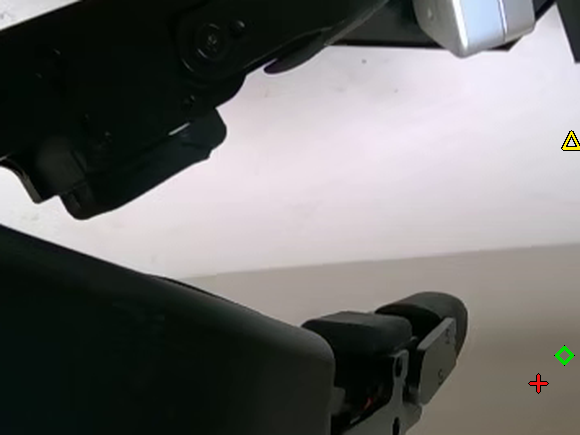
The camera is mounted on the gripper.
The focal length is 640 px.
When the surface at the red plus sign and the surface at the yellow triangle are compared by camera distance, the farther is the surface at the red plus sign.
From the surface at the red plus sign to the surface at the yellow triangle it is 0.389 m.
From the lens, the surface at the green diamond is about 0.766 m away.
